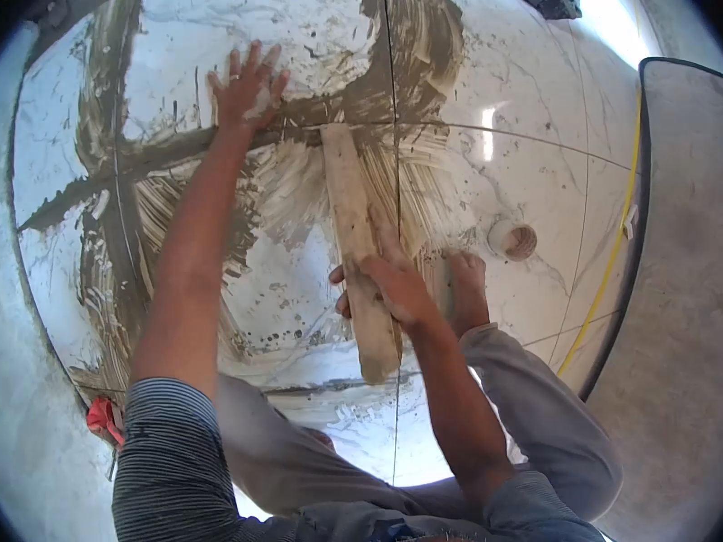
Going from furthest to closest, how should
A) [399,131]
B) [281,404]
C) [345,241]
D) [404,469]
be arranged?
[404,469] > [281,404] > [399,131] > [345,241]

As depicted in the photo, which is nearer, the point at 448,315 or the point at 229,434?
the point at 229,434

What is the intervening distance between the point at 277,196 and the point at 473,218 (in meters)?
0.34

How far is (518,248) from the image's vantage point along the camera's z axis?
508 mm

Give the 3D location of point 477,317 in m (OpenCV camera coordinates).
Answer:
(0.221, 0.087, 0.490)

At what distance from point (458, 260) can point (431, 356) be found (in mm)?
227

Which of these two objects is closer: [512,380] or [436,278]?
[512,380]

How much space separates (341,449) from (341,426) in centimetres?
12.1

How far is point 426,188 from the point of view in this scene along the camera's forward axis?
445 millimetres

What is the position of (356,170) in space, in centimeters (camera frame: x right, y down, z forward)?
(-0.7, -13.3, 35.2)

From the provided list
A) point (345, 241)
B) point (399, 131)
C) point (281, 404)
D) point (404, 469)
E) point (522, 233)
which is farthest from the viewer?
point (404, 469)

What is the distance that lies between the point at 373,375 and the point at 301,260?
0.24m

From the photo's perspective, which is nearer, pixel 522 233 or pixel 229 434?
pixel 229 434

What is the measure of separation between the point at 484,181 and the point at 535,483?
0.47m

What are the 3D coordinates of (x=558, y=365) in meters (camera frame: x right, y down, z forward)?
(0.654, 0.306, 0.711)

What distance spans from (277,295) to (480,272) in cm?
37.0

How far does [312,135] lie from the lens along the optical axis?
0.39 metres

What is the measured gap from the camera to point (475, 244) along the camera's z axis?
0.50m

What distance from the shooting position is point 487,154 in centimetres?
43.8

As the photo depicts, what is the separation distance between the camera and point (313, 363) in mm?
532

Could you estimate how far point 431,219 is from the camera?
46.6 cm

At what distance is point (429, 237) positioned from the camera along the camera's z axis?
47.6 cm

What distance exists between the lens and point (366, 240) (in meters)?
0.33
